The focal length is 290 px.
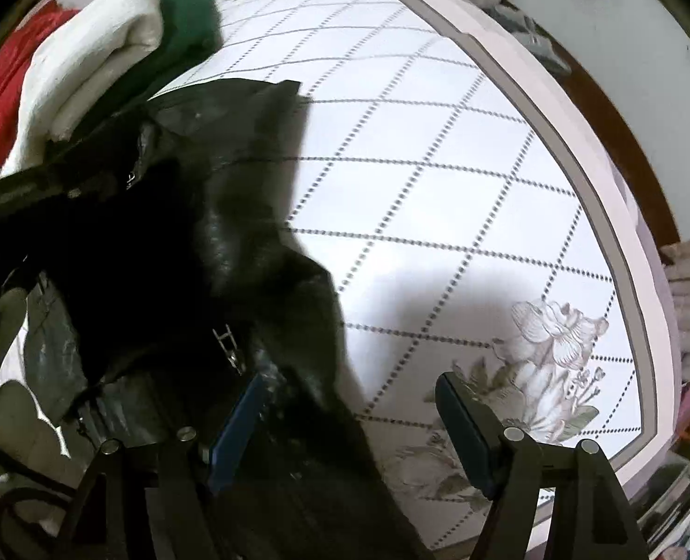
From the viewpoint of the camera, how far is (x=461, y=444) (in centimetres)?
7.3

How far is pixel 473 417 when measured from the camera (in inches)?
2.86

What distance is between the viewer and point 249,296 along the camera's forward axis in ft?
0.54

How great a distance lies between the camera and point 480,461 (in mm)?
59

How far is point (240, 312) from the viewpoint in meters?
0.16

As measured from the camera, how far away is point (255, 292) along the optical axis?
0.546 ft

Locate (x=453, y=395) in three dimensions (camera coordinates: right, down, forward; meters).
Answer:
(0.037, 0.039, 0.086)

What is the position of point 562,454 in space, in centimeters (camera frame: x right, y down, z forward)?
(6.5, 5.2, 5.4)

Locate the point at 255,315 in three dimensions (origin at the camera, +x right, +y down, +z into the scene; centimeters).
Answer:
(-5.4, 2.1, 16.4)

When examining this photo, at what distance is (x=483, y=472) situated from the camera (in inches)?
2.19

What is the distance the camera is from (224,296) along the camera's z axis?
0.543 feet

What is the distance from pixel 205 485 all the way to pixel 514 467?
0.257ft

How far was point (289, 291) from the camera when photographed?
169 millimetres
